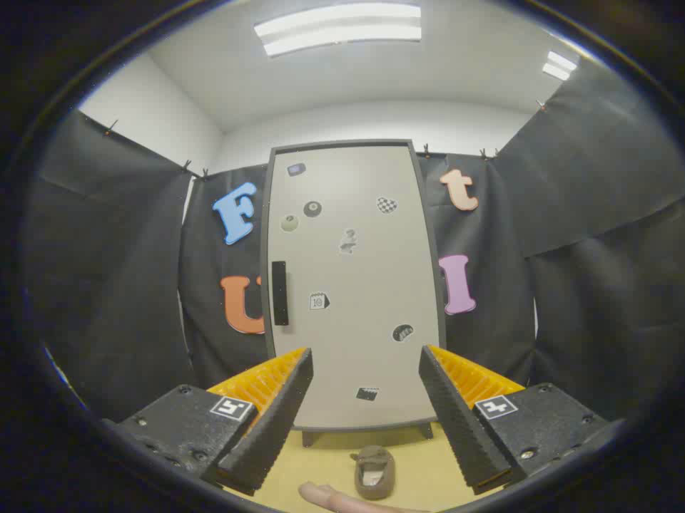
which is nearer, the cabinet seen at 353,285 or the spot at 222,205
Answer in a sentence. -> Looking at the cabinet seen at 353,285 and the spot at 222,205, what sits nearer the lens is the cabinet seen at 353,285.
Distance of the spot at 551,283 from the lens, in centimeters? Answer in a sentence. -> The estimated depth of the spot at 551,283 from the camera is 74.5 cm.
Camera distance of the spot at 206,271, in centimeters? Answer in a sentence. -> The spot at 206,271 lies at roughly 107.7 cm from the camera.
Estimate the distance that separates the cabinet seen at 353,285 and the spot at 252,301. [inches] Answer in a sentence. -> The distance separating the cabinet seen at 353,285 and the spot at 252,301 is roughly 27.2 in.
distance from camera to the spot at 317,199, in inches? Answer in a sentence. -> The camera sees the spot at 317,199 at a depth of 24.5 in.
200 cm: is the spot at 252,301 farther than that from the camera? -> nope
